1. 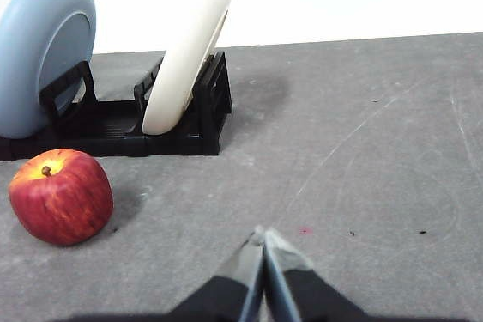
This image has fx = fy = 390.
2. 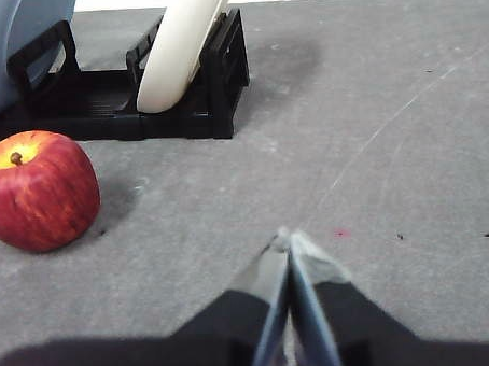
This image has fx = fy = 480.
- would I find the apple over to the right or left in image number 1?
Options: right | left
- left
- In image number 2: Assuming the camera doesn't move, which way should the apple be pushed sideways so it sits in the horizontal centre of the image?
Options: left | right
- right
